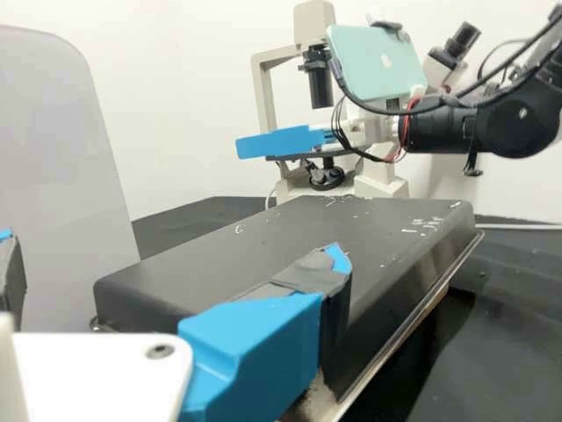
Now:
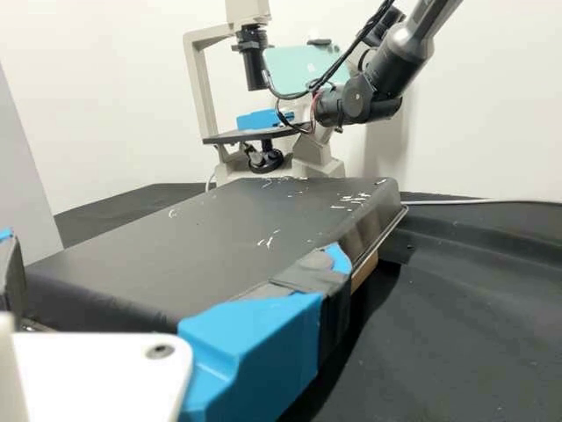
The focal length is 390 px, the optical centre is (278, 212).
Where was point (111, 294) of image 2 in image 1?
[186, 307]
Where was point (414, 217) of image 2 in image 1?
[488, 242]
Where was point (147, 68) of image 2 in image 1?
[214, 87]
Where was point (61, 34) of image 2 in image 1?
[138, 57]
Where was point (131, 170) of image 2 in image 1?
[194, 183]
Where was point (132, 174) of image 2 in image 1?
[195, 187]
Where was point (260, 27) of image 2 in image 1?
[327, 47]
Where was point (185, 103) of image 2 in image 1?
[248, 120]
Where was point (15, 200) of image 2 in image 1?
[100, 212]
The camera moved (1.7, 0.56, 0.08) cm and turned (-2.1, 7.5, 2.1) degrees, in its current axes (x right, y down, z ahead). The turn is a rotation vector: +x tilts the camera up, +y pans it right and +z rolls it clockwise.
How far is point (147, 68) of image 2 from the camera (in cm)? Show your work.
Match in image 1: (214, 87)
Lens distortion: small
With the camera's turn undone = (214, 87) rotated by (2.1, -7.5, -2.1) degrees = (154, 70)
Disparity in x = 154 - 147 = 7 px, too small to triangulate
Estimated depth ≈ 119.5 cm
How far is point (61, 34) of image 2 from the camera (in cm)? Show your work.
Match in image 1: (138, 57)
Lens distortion: small
With the camera's turn undone = (138, 57) rotated by (2.1, -7.5, -2.1) degrees = (68, 37)
Disparity in x = 68 - 61 = 7 px, too small to triangulate
Estimated depth ≈ 111.7 cm
